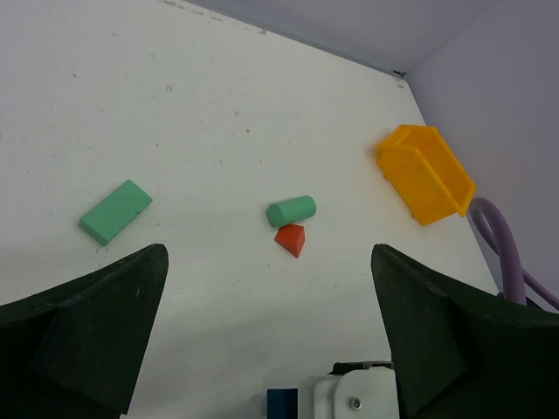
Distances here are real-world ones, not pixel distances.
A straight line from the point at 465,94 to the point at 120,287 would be 90 cm long.
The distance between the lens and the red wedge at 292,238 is 41 cm.
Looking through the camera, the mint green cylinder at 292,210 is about 41 cm away.
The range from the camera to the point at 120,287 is 11 cm.
